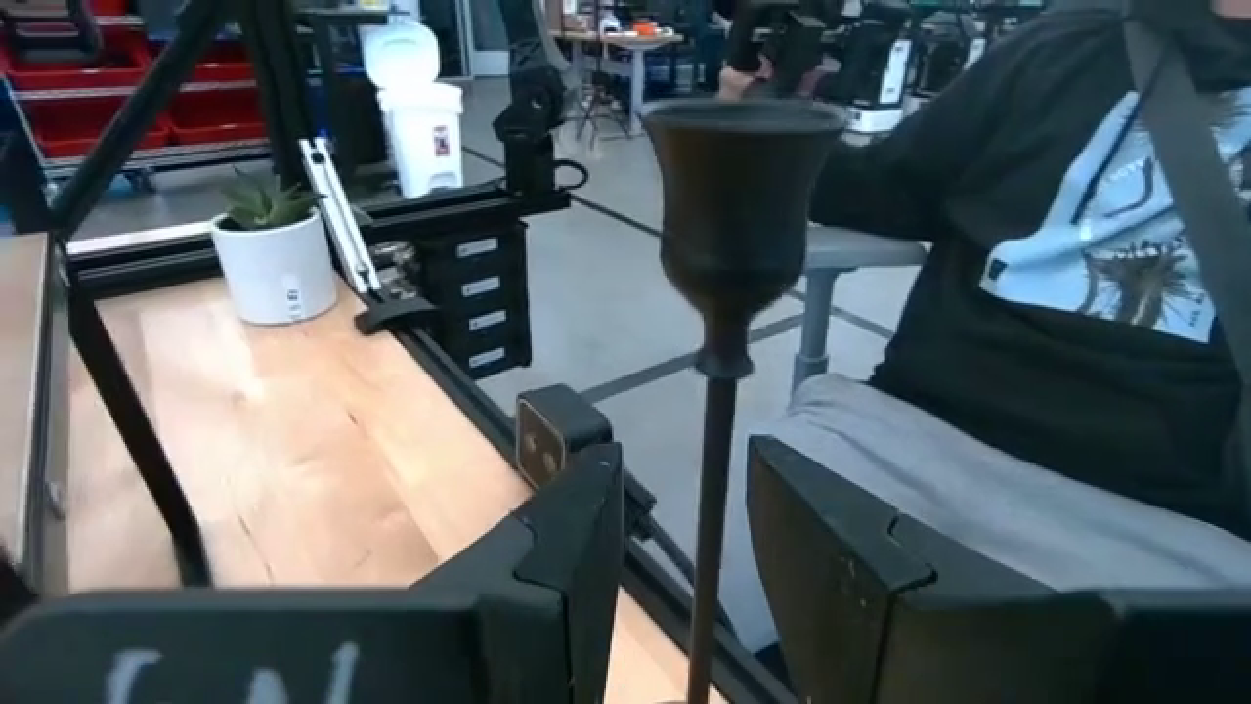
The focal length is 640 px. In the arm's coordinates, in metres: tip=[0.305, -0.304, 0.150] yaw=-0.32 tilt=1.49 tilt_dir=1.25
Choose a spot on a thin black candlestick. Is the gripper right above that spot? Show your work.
Thin black candlestick: pixel (724, 388)
Going straight down, the gripper lands at: (689, 468)
Offset right in the picture: about 0.006 m
Offset up in the picture: about 0.005 m
Picture right, in the arm's axes = (cos(yaw), sin(yaw)) = (cos(-0.32), sin(-0.32)) = (0.949, -0.315)
Picture up, in the arm's axes = (-sin(yaw), cos(yaw)) = (0.315, 0.949)
Move = offset right * picture right + offset up * picture up = 0.006 * (0.949, -0.315) + 0.005 * (0.315, 0.949) = (0.007, 0.003) m
Goal = tip + move = (0.305, -0.304) + (0.007, 0.003) = (0.312, -0.301) m
Length of the move = sqrt(0.007^2 + 0.003^2) = 0.008 m
Lined up (within 0.02 m)? 0.008 < 0.02, so yes
